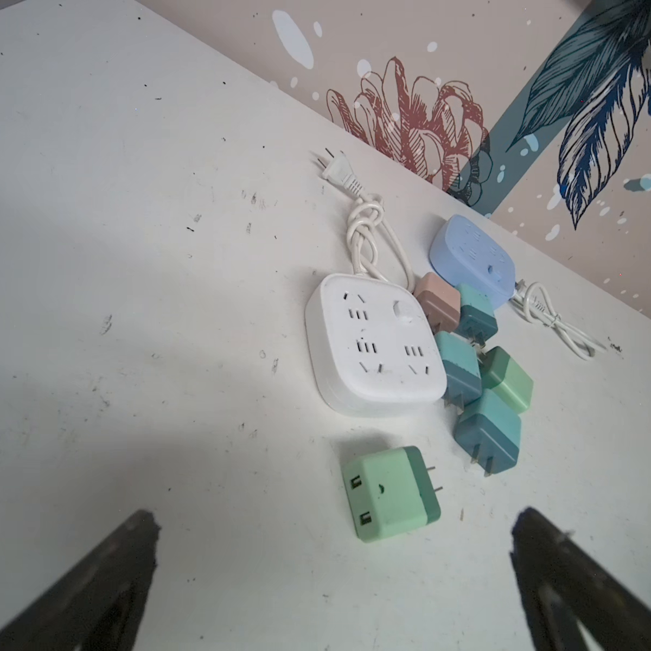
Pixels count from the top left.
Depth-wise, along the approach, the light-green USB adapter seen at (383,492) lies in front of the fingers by 77 millimetres.
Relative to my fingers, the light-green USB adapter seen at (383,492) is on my right.
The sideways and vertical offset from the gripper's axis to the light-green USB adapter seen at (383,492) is 29 millimetres to the right and 83 millimetres down.
